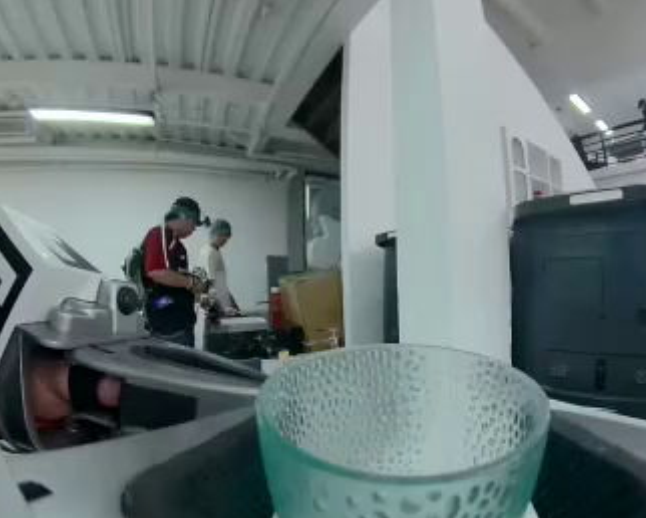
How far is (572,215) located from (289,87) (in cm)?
236.9

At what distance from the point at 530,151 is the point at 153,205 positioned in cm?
417.5

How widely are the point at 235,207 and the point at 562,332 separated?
3.95 m

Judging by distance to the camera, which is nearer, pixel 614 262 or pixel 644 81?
pixel 614 262

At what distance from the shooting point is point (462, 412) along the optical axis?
85 mm

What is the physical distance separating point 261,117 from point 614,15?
5577 mm

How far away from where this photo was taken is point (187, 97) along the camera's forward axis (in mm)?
2891

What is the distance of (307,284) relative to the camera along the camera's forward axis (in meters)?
1.71

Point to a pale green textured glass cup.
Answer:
[400,512]

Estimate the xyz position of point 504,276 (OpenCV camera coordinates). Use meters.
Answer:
(0.477, 0.047, 0.707)

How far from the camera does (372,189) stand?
169.8 centimetres

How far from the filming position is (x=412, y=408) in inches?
3.56

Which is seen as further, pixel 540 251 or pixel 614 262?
pixel 540 251

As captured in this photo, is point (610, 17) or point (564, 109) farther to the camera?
point (564, 109)

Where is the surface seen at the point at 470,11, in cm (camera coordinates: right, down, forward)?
(41.1, -79.4, 71.7)

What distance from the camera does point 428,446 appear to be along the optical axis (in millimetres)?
89

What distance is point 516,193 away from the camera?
1.84m

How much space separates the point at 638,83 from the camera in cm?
316.1
